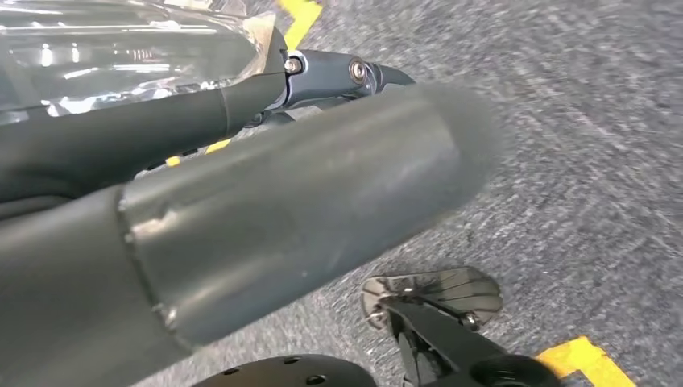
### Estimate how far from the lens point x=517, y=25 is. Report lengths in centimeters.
29.8 centimeters.

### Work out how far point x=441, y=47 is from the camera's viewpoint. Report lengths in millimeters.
327 millimeters.

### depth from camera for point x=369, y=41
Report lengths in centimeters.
35.8 centimeters.

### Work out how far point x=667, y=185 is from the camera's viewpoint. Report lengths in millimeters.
258 millimeters.

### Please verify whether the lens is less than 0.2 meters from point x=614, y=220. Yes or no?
No.

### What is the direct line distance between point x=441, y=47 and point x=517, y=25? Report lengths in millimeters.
65 millimeters.

